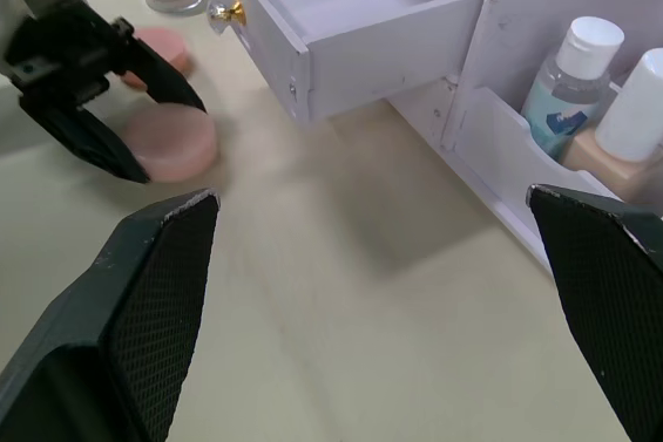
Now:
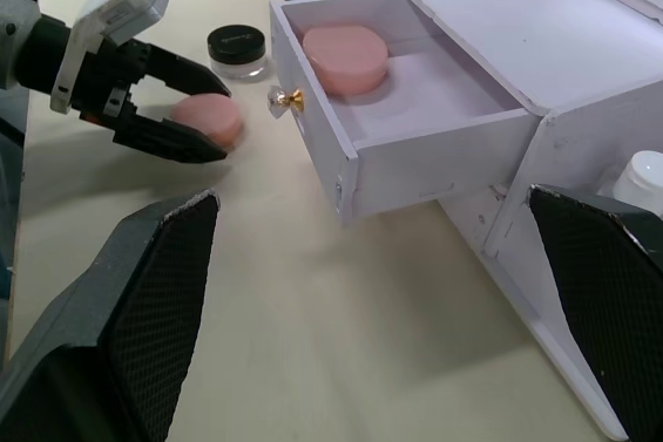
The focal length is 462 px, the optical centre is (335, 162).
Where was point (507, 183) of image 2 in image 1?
[458, 70]
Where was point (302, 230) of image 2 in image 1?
[263, 151]
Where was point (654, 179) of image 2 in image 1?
[592, 40]
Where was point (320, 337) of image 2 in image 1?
[295, 246]
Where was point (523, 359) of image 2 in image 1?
[487, 240]
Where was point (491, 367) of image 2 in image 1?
[459, 249]
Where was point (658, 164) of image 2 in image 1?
[595, 26]
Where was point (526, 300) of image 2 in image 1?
[485, 185]
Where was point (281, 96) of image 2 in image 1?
[221, 9]
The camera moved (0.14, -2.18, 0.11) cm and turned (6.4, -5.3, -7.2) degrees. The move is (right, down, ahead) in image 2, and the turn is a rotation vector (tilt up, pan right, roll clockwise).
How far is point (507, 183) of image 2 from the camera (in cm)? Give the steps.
Match in image 1: (458, 70)
Lens distortion: small
Corrected for the turn = (458, 70) rotated by (-6.4, 5.3, 7.2) degrees = (510, 140)
Disparity in y = 140 - 183 = -43 px
Pixels from centre = 140 - 162 = -22 px
Depth = (focal length × move down - pixels from centre × move ahead) / disparity = (462 × (-2.18) - (-22) × 0.11) / (-43) = (-1007.16 - (-2.42)) / (-43) = -1004.74 / (-43) = 23.4 cm
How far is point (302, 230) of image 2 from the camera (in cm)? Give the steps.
Match in image 1: (263, 151)
Lens distortion: small
Corrected for the turn = (263, 151) rotated by (-6.4, 5.3, 7.2) degrees = (305, 196)
Disparity in y = 196 - 230 = -34 px
Pixels from centre = 196 - 162 = 34 px
Depth = (focal length × move down - pixels from centre × move ahead) / disparity = (462 × (-2.18) - 34 × 0.11) / (-34) = (-1007.16 - 3.74) / (-34) = -1010.9 / (-34) = 29.7 cm
